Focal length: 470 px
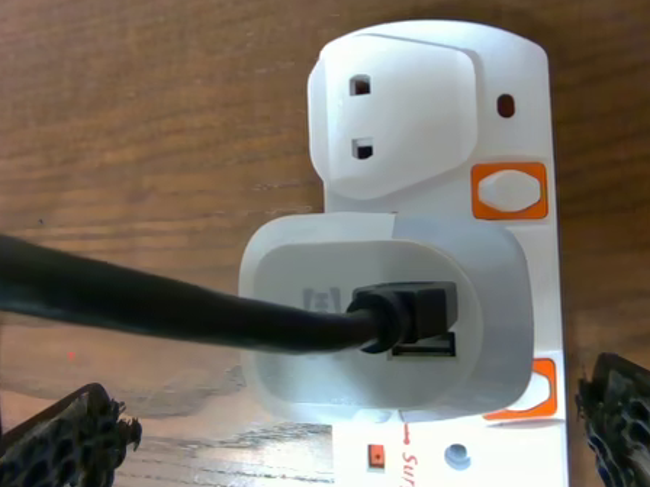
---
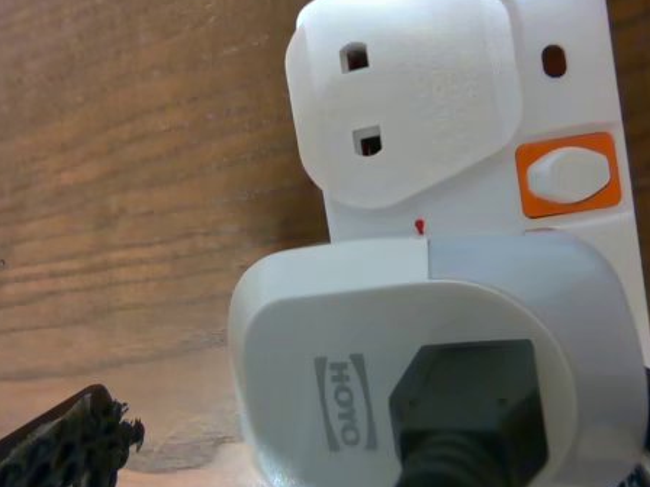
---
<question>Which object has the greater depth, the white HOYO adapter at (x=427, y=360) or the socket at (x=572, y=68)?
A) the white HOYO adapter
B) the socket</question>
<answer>B) the socket</answer>
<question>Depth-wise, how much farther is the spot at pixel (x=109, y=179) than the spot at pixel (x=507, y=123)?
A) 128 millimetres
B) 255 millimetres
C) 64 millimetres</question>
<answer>C) 64 millimetres</answer>
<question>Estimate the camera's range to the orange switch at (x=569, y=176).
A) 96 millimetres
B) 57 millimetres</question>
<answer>A) 96 millimetres</answer>
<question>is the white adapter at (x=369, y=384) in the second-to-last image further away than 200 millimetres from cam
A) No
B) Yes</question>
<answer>A) No</answer>
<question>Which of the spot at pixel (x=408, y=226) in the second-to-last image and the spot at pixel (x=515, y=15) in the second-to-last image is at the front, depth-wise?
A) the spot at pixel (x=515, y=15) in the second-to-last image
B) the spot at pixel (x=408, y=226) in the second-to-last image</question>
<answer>B) the spot at pixel (x=408, y=226) in the second-to-last image</answer>
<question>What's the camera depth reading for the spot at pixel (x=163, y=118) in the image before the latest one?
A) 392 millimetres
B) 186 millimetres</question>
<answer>B) 186 millimetres</answer>
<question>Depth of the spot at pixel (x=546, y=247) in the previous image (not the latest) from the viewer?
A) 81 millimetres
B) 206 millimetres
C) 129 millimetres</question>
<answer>C) 129 millimetres</answer>
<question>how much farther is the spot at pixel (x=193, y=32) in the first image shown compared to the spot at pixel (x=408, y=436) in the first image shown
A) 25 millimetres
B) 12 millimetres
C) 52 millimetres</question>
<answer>C) 52 millimetres</answer>
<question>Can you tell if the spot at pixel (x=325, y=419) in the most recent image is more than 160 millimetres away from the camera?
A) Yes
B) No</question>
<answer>B) No</answer>
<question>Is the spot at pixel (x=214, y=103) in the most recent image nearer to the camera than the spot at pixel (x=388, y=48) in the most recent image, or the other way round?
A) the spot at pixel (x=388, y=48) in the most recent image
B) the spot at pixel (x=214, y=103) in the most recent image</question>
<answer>A) the spot at pixel (x=388, y=48) in the most recent image</answer>
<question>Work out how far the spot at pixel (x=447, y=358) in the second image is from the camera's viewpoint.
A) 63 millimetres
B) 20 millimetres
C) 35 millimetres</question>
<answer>A) 63 millimetres</answer>
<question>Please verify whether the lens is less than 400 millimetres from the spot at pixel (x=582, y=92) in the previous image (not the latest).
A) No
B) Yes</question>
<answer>B) Yes</answer>
